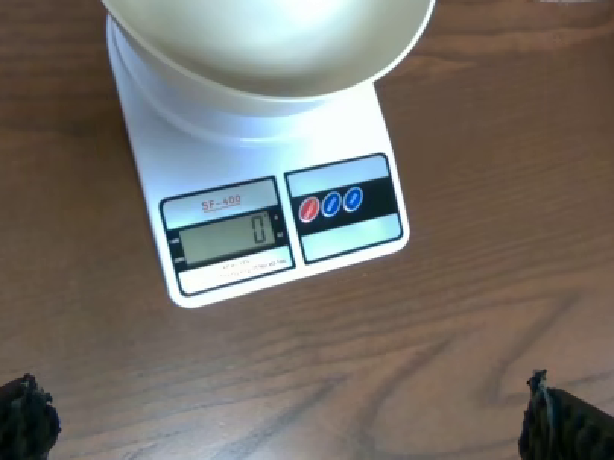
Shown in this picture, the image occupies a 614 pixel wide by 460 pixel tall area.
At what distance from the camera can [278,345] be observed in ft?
0.965

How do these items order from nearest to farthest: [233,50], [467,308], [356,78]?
[356,78] < [233,50] < [467,308]

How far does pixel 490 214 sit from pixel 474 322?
0.251 feet

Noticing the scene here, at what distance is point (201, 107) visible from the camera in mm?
254

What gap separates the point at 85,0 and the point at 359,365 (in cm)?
27.7

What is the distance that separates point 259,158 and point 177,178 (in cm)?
4.8

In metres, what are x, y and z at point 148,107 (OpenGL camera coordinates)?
(-0.088, 0.068, -0.271)

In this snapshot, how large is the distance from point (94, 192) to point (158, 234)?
1.90 inches

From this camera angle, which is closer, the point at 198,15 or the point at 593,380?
the point at 198,15

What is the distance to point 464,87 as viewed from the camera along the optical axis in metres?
0.361

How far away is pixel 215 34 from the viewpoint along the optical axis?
0.898 feet

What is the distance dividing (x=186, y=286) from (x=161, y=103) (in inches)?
3.90

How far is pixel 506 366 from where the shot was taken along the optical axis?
33.6 centimetres

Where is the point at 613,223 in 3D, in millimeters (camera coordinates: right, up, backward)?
(233, 5, -381)

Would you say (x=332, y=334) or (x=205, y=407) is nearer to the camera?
(x=205, y=407)

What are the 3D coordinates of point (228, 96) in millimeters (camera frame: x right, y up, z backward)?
(-33, 56, -207)

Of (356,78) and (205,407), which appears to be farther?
(205,407)

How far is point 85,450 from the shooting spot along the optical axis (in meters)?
0.256

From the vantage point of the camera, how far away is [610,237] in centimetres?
37.8

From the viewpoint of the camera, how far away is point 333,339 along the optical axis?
0.304 metres

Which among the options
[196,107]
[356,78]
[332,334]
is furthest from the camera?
[332,334]

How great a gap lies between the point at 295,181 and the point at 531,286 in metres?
0.188

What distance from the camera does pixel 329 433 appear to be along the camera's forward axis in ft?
0.967
